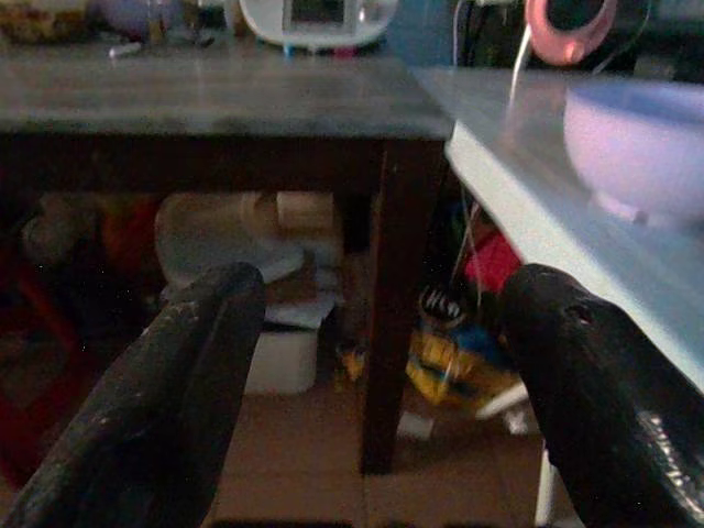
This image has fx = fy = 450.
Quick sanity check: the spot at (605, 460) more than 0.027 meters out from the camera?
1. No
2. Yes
2
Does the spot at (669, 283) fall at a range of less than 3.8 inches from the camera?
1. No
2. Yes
1
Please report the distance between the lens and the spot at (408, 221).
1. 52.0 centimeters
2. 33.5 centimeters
1
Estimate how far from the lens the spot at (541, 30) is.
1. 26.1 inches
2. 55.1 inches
1
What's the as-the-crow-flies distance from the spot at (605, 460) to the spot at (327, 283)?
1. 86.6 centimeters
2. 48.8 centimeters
1
